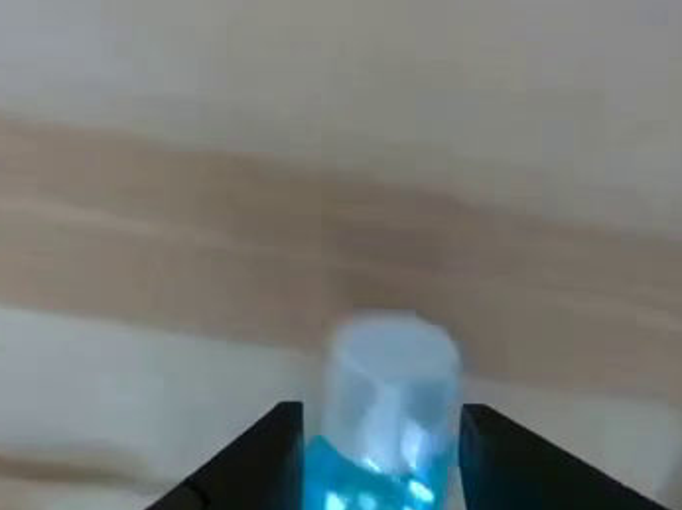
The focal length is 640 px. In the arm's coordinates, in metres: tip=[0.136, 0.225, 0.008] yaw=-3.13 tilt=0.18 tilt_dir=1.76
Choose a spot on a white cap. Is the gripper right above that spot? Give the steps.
White cap: at (393, 379)
Going straight down, the gripper lands at: (375, 398)
Offset right in the image ≈ 0.003 m
Offset up in the image ≈ 0.003 m
Image right, in the arm's axes = (cos(yaw), sin(yaw)) = (cos(-3.13), sin(-3.13)) = (-1.000, -0.012)
Image up, in the arm's axes = (-sin(yaw), cos(yaw)) = (0.012, -1.000)
Move = offset right × image right + offset up × image up = 0.003 × (-1.000, -0.012) + 0.003 × (0.012, -1.000) = (-0.003, -0.003) m
New position = tip + move = (0.136, 0.225) + (-0.003, -0.003) = (0.133, 0.222) m
Distance to move = √((-0.003)² + (-0.003)²) = 0.004 m
Lined up (within 0.02 m)? 0.004 < 0.02, so yes
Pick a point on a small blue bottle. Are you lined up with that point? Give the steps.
Small blue bottle: at (381, 455)
Going straight down, the gripper lands at: (375, 398)
Offset right in the image ≈ 0.002 m
Offset up in the image ≈ -0.012 m
Image right, in the arm's axes = (cos(yaw), sin(yaw)) = (cos(-3.13), sin(-3.13)) = (-1.000, -0.012)
Image up, in the arm's axes = (-sin(yaw), cos(yaw)) = (0.012, -1.000)
Move = offset right × image right + offset up × image up = 0.002 × (-1.000, -0.012) + (-0.012) × (0.012, -1.000) = (-0.002, 0.012) m
New position = tip + move = (0.136, 0.225) + (-0.002, 0.012) = (0.134, 0.237) m
Distance to move = √((-0.002)² + 0.012²) = 0.012 m
Lined up (within 0.02 m)? 0.012 < 0.02, so yes
